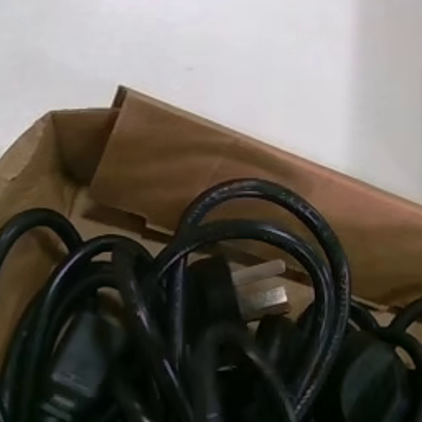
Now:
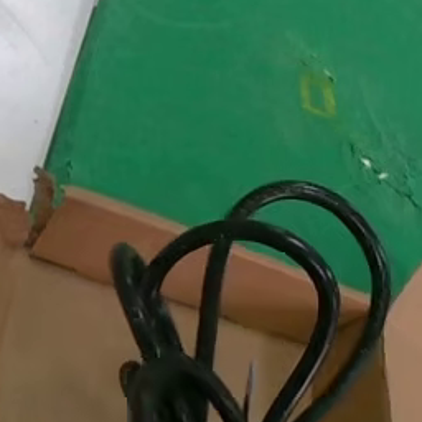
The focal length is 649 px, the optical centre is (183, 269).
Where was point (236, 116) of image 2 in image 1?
out of view
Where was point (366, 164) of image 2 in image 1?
out of view
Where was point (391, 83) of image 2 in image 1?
out of view
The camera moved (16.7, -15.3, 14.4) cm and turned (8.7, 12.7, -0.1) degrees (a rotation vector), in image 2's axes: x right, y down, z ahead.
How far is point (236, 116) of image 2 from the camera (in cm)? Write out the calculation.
Same point in image 1: out of view, so can't triangulate
Depth by eye ≈ 43.3 cm
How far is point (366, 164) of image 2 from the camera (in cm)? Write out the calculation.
Same point in image 1: out of view, so can't triangulate
Depth by eye ≈ 48.0 cm
